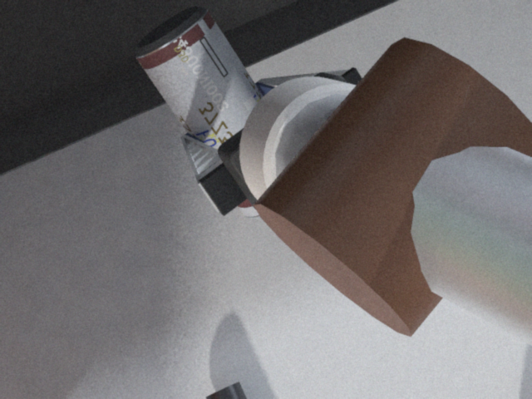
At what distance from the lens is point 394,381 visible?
0.834 metres

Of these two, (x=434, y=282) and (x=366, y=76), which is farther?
(x=366, y=76)

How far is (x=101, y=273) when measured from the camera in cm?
84.9

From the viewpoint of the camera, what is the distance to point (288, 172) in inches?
18.01

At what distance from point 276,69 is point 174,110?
18.6 centimetres

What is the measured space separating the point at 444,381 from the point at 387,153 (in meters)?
0.434

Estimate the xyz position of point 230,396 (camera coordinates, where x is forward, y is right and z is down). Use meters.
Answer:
(0.807, -0.025, 0.140)

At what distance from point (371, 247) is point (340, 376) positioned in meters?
0.421

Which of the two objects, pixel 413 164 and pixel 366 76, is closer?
pixel 413 164

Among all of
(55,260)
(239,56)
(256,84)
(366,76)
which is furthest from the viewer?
(239,56)

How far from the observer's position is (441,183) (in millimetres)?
428

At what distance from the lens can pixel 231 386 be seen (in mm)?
810

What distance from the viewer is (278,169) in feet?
1.728

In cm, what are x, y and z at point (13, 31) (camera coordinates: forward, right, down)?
(71.9, -16.0, -10.6)

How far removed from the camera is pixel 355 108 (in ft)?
1.497

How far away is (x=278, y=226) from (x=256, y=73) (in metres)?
0.416

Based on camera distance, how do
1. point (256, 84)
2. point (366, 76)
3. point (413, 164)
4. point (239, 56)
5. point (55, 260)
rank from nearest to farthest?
point (413, 164) < point (366, 76) < point (256, 84) < point (55, 260) < point (239, 56)

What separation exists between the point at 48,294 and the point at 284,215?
44.6 cm

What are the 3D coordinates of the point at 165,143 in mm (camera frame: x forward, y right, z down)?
(866, -77, -43)

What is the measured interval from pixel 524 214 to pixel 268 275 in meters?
0.455

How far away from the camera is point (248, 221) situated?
85.5cm

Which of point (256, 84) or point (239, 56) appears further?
point (239, 56)

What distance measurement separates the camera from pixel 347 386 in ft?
2.736
